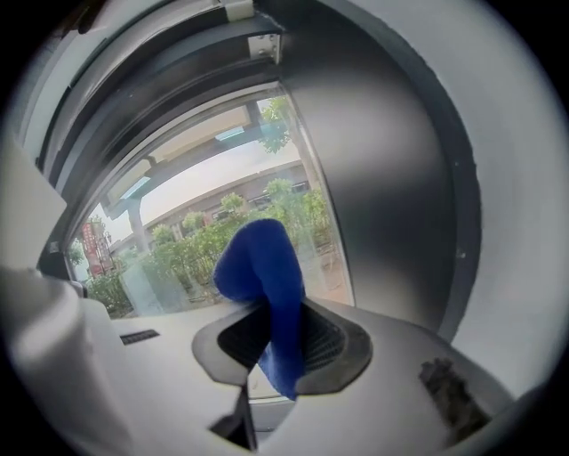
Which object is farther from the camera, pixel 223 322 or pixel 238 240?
pixel 238 240

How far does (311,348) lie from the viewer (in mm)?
73

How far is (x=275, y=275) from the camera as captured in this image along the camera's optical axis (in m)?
0.092

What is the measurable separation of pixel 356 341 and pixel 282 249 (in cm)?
7.3

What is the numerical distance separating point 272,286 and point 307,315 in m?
0.031

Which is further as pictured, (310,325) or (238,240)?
(238,240)

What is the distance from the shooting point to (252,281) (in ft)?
0.331

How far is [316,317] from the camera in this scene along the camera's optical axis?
7.1 cm

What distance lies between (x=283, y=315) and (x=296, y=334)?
1.9 centimetres

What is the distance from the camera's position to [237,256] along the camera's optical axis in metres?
0.103

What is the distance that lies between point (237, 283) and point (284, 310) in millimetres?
45

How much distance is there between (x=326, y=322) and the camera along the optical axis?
0.062 meters

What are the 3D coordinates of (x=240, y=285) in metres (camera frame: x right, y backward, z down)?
(-0.037, -0.102, 0.047)

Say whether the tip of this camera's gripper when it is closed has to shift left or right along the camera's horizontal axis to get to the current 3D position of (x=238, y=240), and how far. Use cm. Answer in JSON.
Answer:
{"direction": "left", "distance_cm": 3.1}

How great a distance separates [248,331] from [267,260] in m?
0.049

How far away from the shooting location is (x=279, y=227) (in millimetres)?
105

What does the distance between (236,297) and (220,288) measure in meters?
0.016

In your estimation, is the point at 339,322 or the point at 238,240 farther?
the point at 238,240

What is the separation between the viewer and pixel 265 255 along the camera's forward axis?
0.097 metres

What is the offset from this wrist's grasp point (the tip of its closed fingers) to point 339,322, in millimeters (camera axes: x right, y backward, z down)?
(34, 49, -5)

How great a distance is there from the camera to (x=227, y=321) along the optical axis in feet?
0.194

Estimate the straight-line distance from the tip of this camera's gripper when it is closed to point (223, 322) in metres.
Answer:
0.055

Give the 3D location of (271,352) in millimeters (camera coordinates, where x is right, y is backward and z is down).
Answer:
(-12, -84, 99)

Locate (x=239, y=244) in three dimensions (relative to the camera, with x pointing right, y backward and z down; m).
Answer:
(-0.037, -0.103, 0.013)
